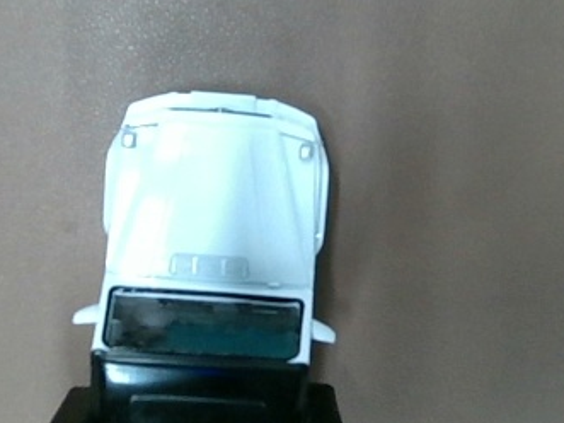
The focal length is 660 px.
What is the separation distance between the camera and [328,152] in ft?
0.548

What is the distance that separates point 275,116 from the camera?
15.0 cm

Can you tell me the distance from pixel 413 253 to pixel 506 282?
0.082 feet

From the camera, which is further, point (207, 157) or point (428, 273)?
point (428, 273)

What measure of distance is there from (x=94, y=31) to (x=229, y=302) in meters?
0.076

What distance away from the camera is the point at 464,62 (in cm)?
16.4

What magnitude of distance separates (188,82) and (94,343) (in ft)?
0.223

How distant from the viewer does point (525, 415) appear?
18.0 centimetres

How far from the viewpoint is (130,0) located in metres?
0.159

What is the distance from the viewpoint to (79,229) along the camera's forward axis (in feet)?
0.556

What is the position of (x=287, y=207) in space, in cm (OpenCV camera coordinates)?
(0.1, -0.1, 14.7)

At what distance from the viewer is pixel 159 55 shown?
162 mm

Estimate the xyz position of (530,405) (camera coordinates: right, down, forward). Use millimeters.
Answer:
(65, 50, 179)

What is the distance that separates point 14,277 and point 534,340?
0.447 ft

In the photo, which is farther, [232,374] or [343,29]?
[343,29]

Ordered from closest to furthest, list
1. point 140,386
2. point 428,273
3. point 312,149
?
point 140,386 < point 312,149 < point 428,273

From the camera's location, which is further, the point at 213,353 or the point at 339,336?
the point at 339,336

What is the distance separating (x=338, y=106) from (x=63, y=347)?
3.77 inches

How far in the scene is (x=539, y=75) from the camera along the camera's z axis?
164mm

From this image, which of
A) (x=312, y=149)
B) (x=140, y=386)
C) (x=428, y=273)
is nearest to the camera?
(x=140, y=386)

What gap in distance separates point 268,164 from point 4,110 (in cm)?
7.2

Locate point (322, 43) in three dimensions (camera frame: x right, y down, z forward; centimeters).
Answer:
(1.0, -4.2, 16.2)

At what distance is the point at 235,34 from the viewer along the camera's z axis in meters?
0.161
